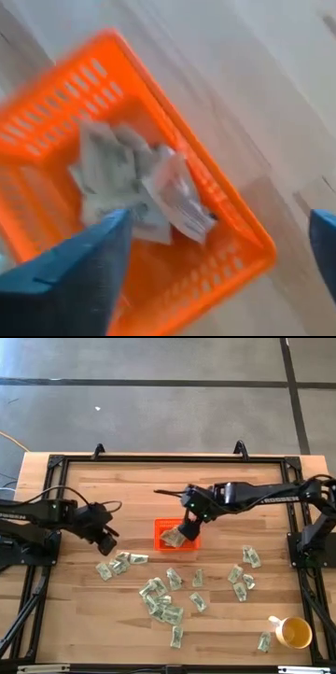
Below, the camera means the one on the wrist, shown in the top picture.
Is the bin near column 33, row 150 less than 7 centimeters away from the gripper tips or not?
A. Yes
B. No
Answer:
B.
